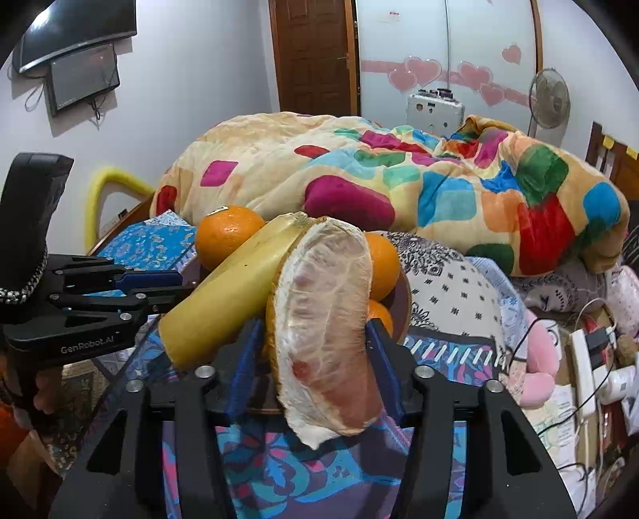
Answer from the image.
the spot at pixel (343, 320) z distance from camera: 11.1 cm
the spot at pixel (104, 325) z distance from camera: 8.5 cm
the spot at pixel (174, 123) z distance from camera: 123.4 cm
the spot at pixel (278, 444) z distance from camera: 11.6 cm
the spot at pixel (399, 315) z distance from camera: 15.8 cm
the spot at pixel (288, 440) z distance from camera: 11.7 cm
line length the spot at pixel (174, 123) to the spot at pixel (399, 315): 172.9 cm
